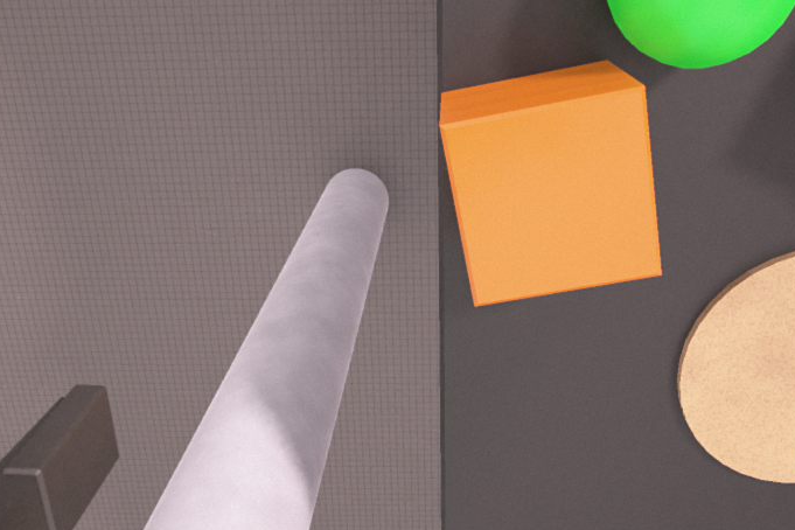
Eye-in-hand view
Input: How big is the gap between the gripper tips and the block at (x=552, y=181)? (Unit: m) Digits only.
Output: 0.117
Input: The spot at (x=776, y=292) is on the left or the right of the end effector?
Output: right
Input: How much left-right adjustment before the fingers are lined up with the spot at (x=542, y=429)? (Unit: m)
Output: right by 0.037
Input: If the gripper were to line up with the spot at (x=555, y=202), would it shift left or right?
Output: right
